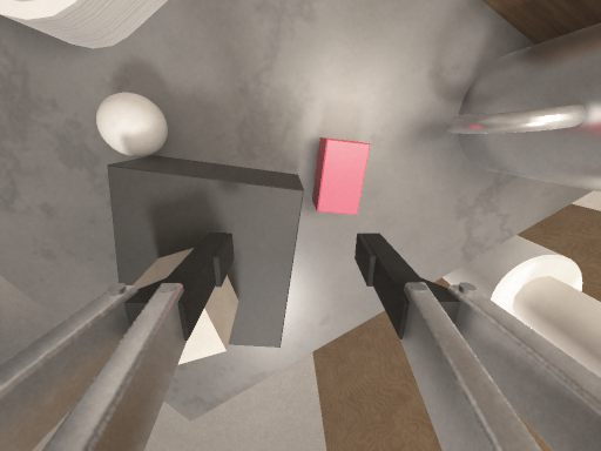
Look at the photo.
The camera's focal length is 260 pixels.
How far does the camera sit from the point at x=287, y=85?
roughly 19.0 cm
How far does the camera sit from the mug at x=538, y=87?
roughly 14.3 cm
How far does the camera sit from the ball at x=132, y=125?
roughly 15.8 cm
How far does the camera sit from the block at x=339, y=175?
roughly 18.2 cm
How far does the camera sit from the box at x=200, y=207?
roughly 15.6 cm
